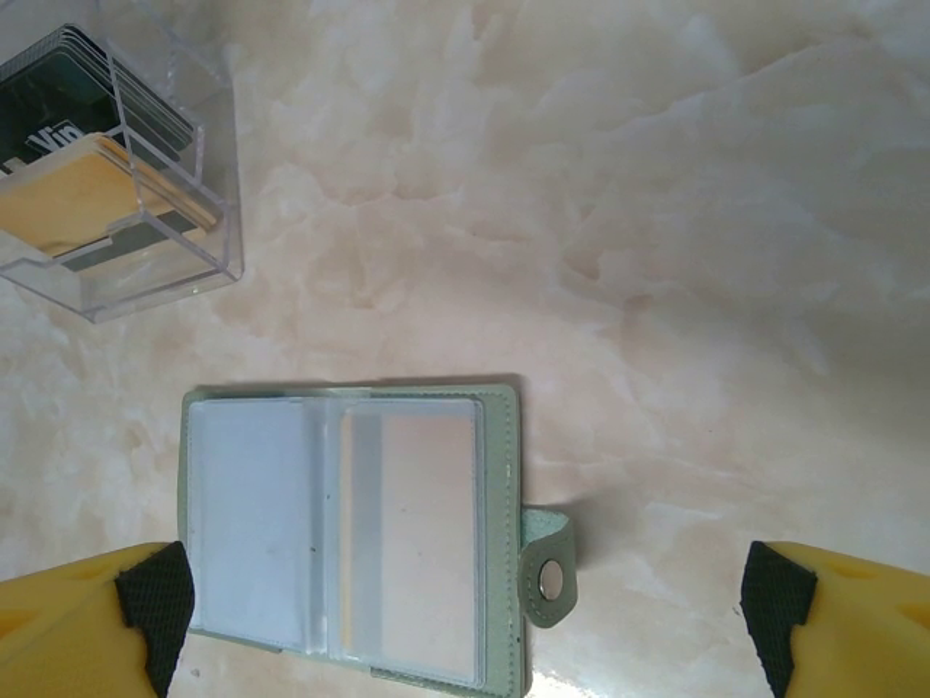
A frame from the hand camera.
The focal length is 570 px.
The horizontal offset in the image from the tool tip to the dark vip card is 6.2 inches to the left.
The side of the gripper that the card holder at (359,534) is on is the left.
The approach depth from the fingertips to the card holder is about 3.6 inches.
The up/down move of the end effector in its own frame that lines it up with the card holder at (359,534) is 3.1 inches down.
